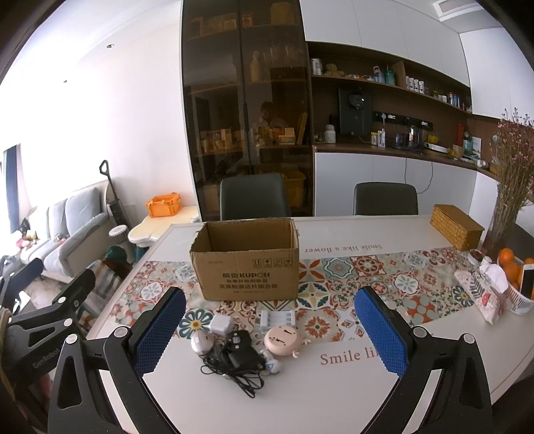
Q: Would a sleeve tailored to the white charger cube at [221, 324] be too loose on the open cardboard box at [247, 264]?
A: No.
Q: If a report wrongly lists one of the open cardboard box at [247, 264] or the white charger cube at [221, 324] as the larger, which one does it list?
A: The white charger cube.
